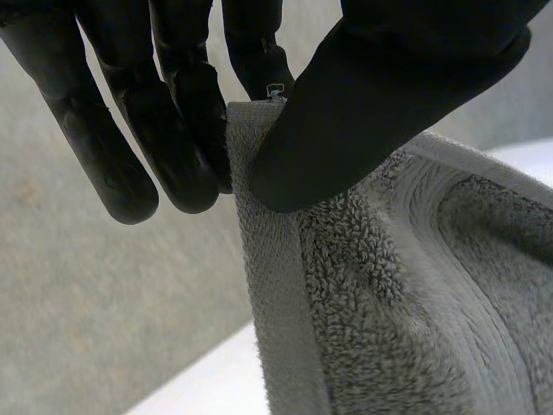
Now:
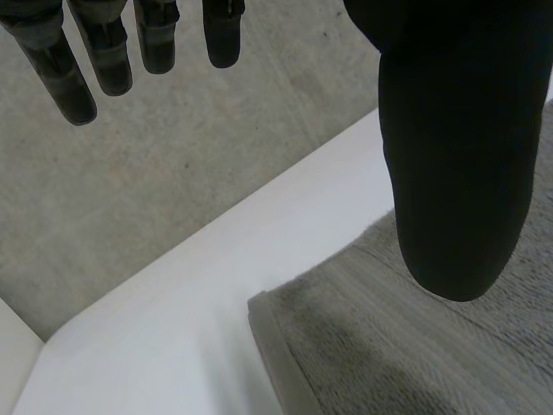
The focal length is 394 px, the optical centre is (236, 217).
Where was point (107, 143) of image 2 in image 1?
[73, 313]
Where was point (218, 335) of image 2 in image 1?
out of view
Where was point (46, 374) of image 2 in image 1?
out of view
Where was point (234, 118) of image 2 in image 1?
[191, 287]
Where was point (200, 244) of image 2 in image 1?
[156, 413]
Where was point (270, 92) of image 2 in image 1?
[224, 264]
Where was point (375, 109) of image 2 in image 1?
hidden
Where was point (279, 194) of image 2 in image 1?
[230, 363]
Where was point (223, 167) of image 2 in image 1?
[180, 331]
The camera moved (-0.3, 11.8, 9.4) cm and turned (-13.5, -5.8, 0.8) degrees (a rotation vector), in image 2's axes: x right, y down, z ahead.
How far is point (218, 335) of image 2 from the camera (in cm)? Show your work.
Same point in image 1: out of view, so can't triangulate
Depth by eye ≈ 34.2 cm
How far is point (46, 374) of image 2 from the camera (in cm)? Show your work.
Same point in image 1: out of view, so can't triangulate
Depth by eye ≈ 50.5 cm
